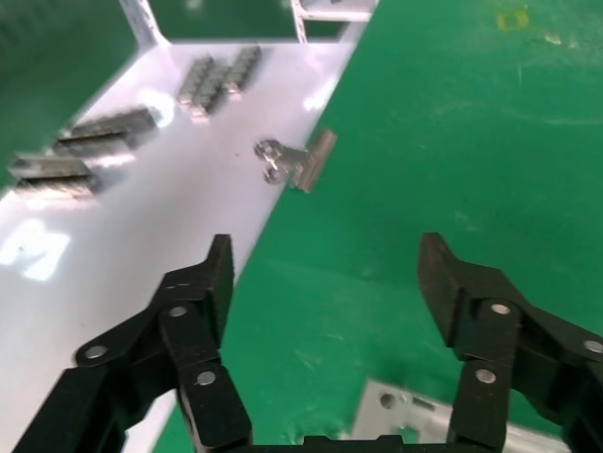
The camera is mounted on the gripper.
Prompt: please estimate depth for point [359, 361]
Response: about 25.0 centimetres

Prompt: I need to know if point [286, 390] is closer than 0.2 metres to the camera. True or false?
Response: false

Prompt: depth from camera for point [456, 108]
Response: about 38.9 centimetres

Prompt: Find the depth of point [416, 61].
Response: about 44.7 centimetres

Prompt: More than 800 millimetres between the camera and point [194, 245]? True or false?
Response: false

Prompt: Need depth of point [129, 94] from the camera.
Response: about 72.1 centimetres

